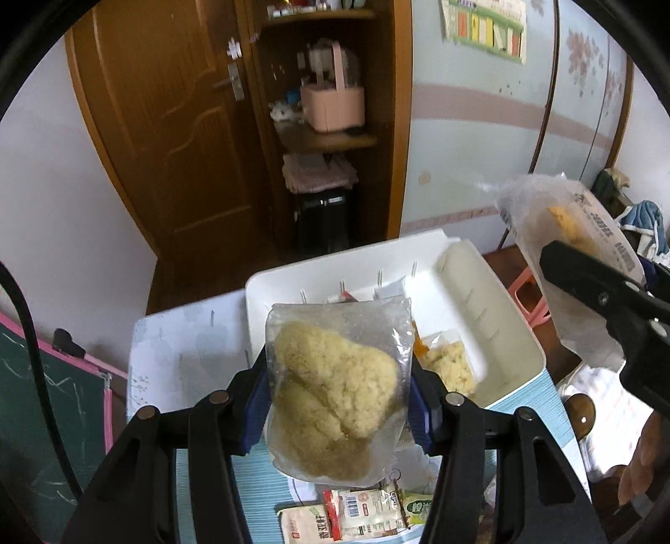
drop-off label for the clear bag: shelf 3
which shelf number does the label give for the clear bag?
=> the label says shelf 3.
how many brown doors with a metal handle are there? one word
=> one
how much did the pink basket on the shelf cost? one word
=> unknown
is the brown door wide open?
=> no, the door looks closed.
Figure out the depth difference between the point at (249,463) and the closer point at (293,473)
=> My estimate is 0.167 m.
Taking depth into account, what's the distance between the table located at (180,356) and the white bin located at (498,317)?
=> That's roughly 0.478 m.
For this image, determine the depth of the table located at (180,356).
=> About 0.352 m from the camera.
Distance of the white bin located at (498,317) from the lens?
=> Around 0.296 m.
